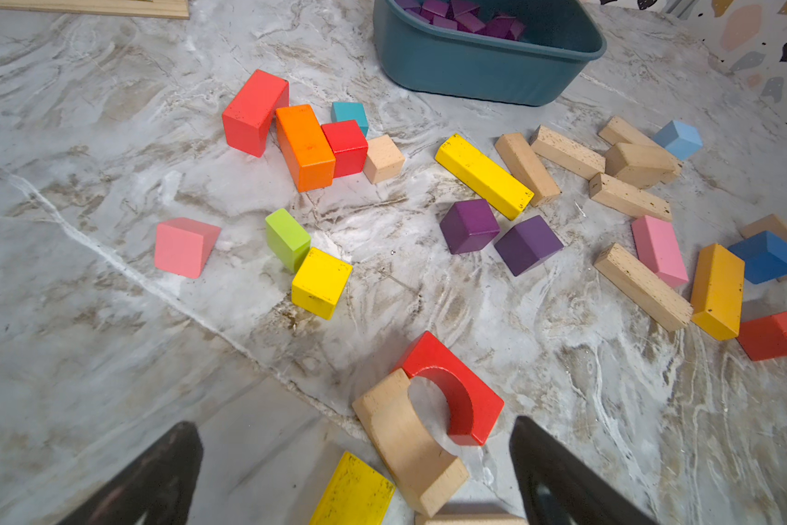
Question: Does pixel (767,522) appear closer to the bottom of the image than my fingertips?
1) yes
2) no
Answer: 1

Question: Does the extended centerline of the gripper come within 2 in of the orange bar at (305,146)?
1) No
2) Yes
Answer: 1

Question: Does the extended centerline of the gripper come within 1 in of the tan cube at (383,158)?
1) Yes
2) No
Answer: 2

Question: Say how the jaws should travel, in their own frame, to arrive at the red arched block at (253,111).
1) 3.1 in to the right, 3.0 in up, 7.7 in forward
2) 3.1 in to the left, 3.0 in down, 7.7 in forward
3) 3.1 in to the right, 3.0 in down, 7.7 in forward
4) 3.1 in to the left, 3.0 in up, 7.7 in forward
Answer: 4

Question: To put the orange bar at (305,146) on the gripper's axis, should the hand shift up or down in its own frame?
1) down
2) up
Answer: 2

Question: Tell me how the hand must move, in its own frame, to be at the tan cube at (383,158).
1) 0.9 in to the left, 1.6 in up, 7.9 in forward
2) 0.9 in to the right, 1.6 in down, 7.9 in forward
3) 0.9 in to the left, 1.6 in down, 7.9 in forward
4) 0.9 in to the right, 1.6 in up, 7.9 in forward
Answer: 4

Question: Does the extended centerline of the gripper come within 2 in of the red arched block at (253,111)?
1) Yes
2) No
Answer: 2

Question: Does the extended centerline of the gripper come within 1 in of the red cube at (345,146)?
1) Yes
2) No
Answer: 2

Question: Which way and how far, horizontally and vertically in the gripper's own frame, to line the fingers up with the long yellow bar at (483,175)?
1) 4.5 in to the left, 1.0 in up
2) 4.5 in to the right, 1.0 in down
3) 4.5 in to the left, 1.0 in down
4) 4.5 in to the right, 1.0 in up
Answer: 4

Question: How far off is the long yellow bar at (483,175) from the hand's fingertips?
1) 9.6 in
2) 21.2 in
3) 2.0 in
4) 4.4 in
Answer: 1

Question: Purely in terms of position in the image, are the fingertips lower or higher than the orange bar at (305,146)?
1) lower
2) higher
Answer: 1

